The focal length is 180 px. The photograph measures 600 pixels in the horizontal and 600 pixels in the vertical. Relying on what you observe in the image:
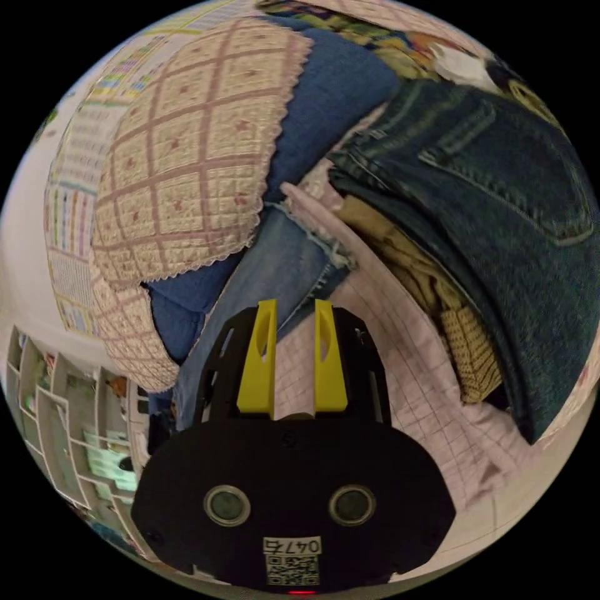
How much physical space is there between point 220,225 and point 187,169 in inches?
5.98

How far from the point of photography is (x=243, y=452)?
0.040m

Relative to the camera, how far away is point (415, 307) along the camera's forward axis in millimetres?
109

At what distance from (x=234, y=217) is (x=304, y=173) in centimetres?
18.0

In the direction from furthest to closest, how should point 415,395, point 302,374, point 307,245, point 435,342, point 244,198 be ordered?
point 244,198 → point 307,245 → point 302,374 → point 415,395 → point 435,342

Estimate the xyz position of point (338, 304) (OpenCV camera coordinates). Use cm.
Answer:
(4.6, 0.1, 20.9)

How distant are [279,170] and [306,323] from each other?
0.301m

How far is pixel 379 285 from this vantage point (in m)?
0.135

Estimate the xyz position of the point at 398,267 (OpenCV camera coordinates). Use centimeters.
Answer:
(8.8, -3.2, 14.1)

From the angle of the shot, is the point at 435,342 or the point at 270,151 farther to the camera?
the point at 270,151

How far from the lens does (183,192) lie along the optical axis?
290mm

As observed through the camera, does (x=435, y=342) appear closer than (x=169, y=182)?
Yes

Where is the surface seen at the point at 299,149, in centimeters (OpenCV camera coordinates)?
(-0.1, -29.9, 26.6)

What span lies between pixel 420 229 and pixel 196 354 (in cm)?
74.0

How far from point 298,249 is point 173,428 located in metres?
1.208

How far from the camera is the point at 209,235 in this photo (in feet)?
1.174

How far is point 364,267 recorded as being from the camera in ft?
0.483

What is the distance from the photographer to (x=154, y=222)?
323 mm

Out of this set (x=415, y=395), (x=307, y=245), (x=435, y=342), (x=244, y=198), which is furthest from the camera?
(x=244, y=198)

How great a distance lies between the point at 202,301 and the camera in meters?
0.531

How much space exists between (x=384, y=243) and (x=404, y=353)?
0.101m

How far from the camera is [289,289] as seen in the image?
28.3cm

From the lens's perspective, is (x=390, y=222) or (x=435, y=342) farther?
(x=390, y=222)
